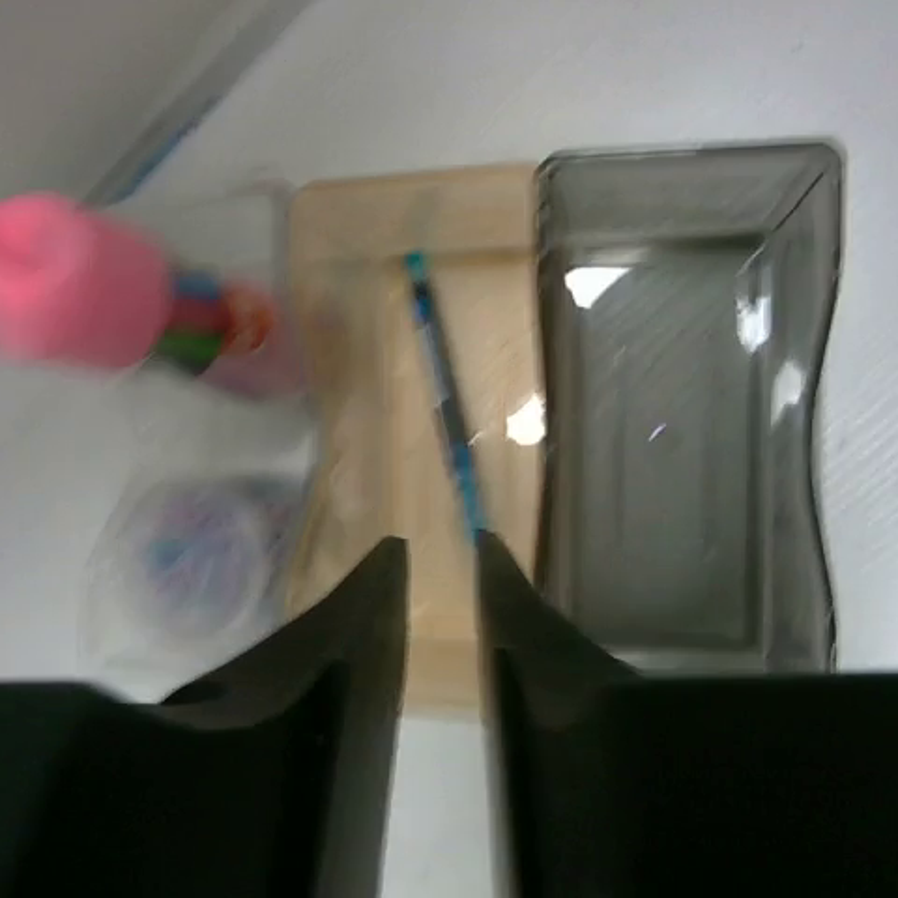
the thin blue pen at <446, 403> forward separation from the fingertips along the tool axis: 11.8 centimetres
